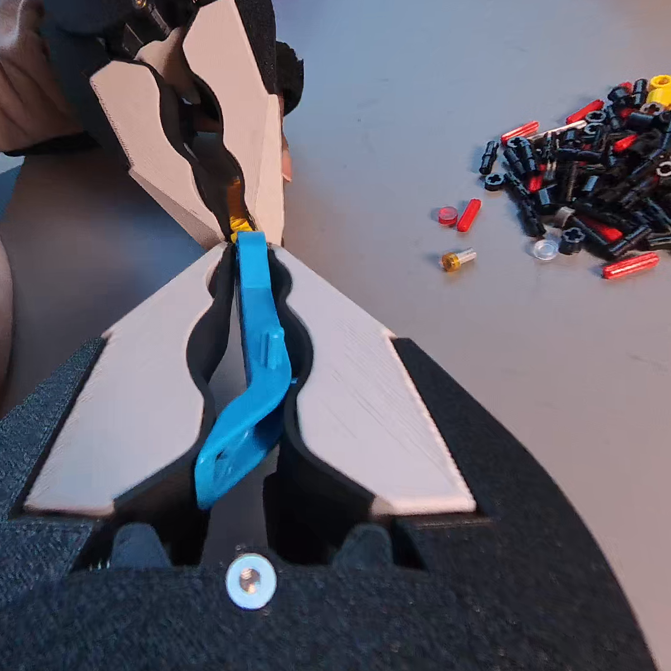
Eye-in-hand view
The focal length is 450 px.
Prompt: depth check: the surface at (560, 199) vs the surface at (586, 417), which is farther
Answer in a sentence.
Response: Looking at the surface at (560, 199) and the surface at (586, 417), the one further back is the surface at (560, 199).

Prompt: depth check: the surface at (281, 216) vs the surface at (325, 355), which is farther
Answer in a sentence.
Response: Looking at the surface at (281, 216) and the surface at (325, 355), the one further back is the surface at (281, 216).

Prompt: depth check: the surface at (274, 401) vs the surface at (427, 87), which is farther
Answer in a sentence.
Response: Looking at the surface at (274, 401) and the surface at (427, 87), the one further back is the surface at (427, 87).

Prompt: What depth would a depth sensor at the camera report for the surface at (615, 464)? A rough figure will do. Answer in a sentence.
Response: The surface at (615, 464) lies at roughly 15 cm from the camera.

